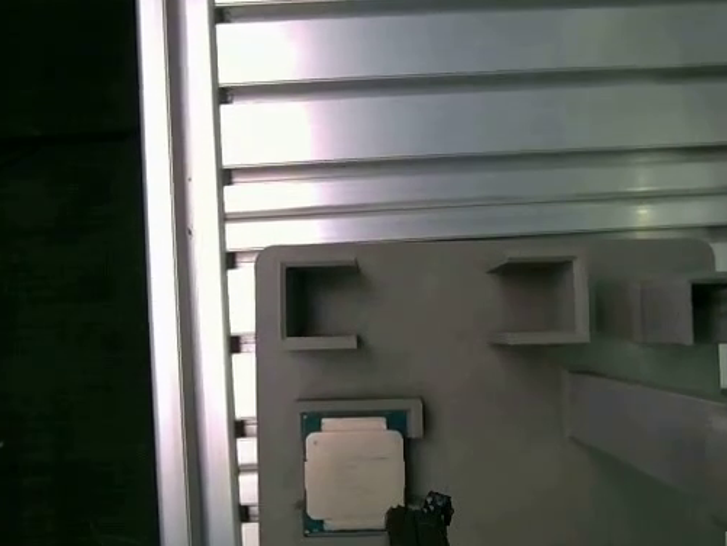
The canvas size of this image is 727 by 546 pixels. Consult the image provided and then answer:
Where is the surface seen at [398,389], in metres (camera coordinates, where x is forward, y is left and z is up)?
(0.264, -0.016, -0.054)

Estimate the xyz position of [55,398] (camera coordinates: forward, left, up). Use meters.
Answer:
(1.094, 0.587, -0.240)

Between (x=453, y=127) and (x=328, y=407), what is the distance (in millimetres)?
145

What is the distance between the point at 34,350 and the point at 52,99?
19.06 inches

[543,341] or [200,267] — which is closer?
[543,341]

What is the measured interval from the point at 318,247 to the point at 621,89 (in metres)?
0.167

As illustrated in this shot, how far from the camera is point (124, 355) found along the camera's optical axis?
1100 millimetres

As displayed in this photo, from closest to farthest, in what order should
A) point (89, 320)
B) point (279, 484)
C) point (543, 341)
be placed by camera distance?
point (543, 341) < point (279, 484) < point (89, 320)

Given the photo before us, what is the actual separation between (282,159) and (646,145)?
17.7cm

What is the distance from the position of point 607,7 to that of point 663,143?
7.2 centimetres

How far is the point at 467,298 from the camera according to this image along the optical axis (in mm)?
267

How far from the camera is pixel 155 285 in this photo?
0.900 feet

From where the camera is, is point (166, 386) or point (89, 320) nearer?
point (166, 386)

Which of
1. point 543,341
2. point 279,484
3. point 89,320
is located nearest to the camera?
point 543,341

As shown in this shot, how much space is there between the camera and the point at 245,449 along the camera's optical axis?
0.268 meters

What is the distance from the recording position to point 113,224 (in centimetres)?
112.2

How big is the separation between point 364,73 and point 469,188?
0.075 metres

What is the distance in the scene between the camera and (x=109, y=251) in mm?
1118

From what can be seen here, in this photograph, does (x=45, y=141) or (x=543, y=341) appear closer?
(x=543, y=341)

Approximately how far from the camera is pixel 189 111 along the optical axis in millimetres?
283

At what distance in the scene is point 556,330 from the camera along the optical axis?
0.830 feet

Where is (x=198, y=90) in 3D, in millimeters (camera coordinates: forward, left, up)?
(283, 79, 87)

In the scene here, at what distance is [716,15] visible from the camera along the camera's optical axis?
0.931ft
